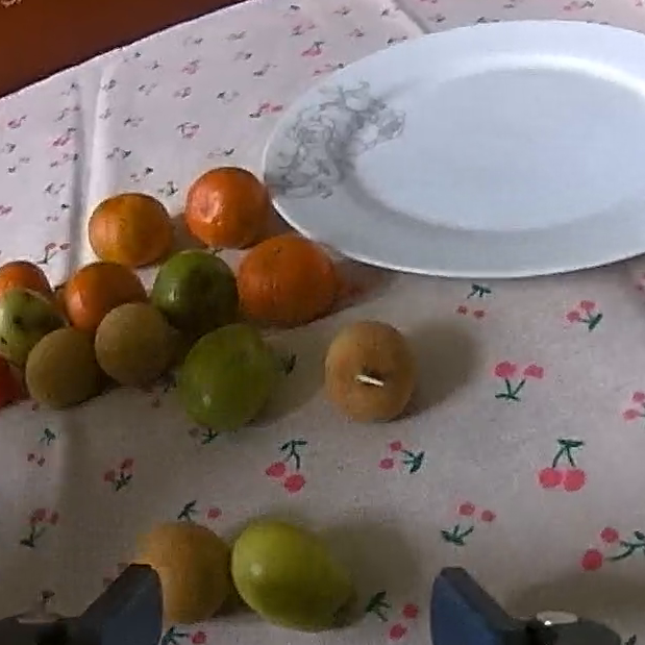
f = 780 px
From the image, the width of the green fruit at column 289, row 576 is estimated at 30 mm.
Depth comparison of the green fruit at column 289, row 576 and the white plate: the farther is the white plate.
